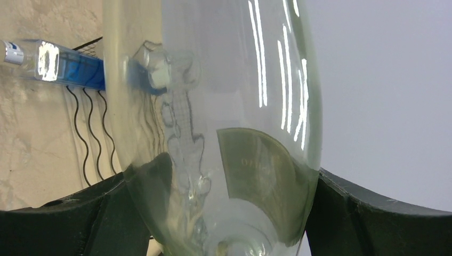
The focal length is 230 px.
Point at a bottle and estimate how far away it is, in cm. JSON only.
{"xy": [41, 61], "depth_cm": 34.3}
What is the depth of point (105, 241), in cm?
7.1
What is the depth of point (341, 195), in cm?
8.1
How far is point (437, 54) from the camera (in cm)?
51.7
